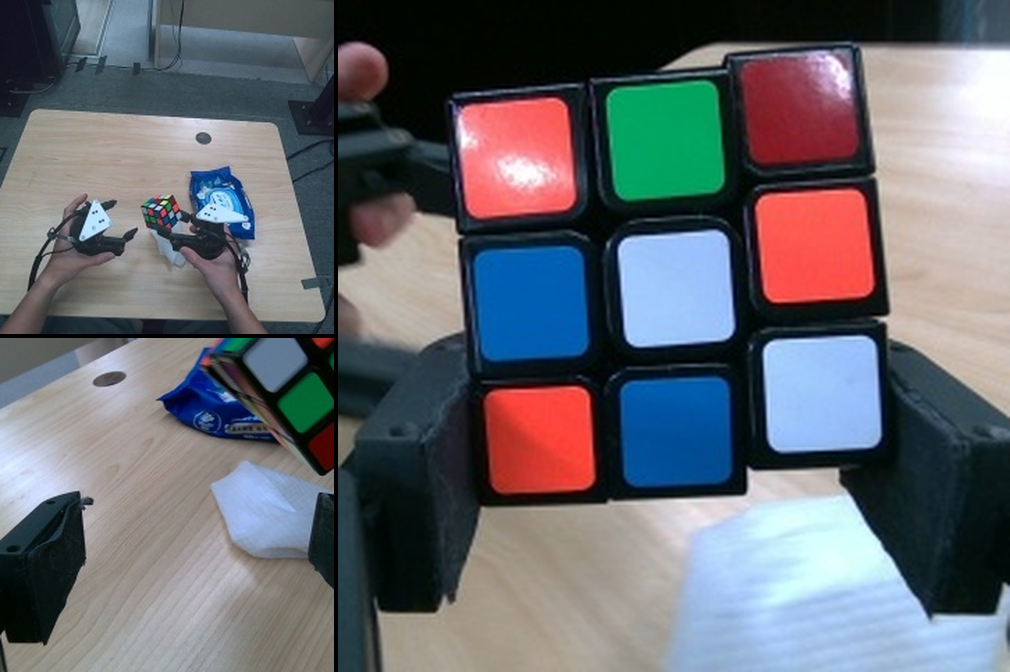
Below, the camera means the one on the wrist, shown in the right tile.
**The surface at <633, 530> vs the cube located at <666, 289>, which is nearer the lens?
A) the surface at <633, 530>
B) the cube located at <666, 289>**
B)

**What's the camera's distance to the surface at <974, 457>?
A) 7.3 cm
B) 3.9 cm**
A)

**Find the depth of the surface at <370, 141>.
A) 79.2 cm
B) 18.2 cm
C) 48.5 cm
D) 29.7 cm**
B)

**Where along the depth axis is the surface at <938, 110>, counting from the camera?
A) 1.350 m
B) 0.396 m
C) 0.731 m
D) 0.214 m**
B)

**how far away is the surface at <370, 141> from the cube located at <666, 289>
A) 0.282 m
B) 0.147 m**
B)

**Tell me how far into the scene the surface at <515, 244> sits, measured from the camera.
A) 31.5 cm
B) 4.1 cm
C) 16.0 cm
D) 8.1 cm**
D)

